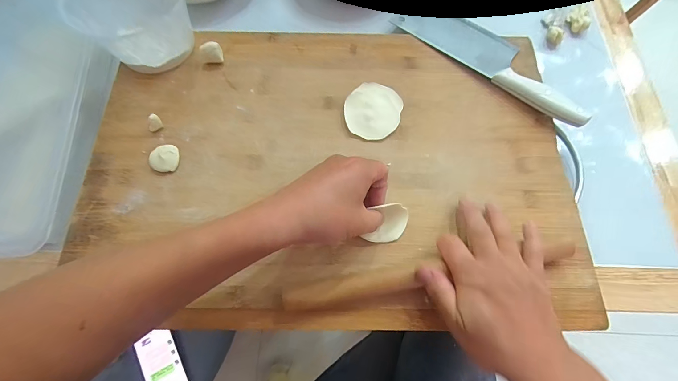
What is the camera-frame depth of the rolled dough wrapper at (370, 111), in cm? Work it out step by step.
Edge pixels: (343, 107), (403, 107)
Physical size parallel to the image plane: about 7.8 cm
Size in the image = 403 - 343 = 60 px
Focal length: about 310 px
Depth = focal length * physical size / size in the image = 310 * 7.8 / 60 = 40.3 cm
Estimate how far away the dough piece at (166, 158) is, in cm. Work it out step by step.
Edge pixels: (148, 158), (179, 158)
Physical size parallel to the image plane: about 3.8 cm
Size in the image = 179 - 148 = 31 px
Depth = focal length * physical size / size in the image = 310 * 3.8 / 31 = 38.0 cm
